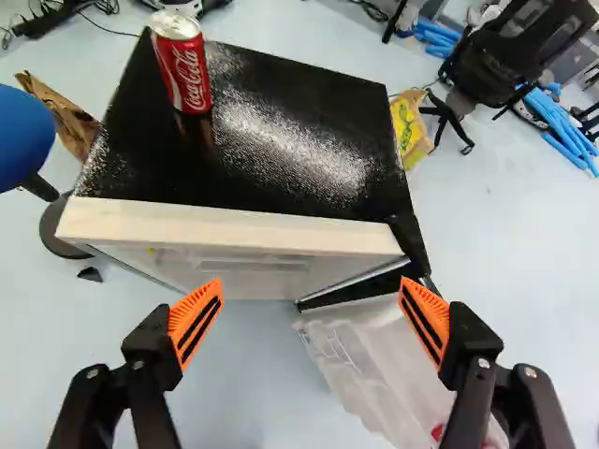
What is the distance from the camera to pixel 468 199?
1.647m

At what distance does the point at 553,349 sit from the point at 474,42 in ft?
6.531

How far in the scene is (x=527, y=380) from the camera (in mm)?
96

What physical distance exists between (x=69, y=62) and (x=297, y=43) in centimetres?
149.9

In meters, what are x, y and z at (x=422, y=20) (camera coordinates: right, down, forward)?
(1.188, -2.226, 2.267)

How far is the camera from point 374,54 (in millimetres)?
2031

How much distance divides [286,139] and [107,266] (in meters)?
0.996

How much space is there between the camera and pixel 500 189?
1803 mm

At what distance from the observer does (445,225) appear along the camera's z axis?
149.4 centimetres

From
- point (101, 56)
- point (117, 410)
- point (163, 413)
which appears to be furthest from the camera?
point (101, 56)

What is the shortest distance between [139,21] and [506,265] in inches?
117.20

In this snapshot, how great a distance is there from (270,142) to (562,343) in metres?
2.179

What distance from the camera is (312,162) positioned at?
0.361 meters

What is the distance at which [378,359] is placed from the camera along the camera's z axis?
44.5 centimetres

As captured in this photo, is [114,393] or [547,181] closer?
[114,393]

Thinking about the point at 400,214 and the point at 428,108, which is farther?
the point at 428,108

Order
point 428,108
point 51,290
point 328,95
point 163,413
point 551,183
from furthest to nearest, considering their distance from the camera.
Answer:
1. point 551,183
2. point 428,108
3. point 51,290
4. point 328,95
5. point 163,413

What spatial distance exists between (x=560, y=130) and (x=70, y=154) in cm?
405.6

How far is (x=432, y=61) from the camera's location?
2.280 metres

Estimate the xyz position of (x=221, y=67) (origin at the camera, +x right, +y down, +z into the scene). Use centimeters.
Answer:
(-15.1, -28.8, 38.5)

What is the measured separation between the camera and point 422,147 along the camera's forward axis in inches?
53.40

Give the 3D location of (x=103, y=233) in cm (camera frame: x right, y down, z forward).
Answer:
(-23.0, 0.0, 24.7)

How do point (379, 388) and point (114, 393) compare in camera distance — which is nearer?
point (114, 393)
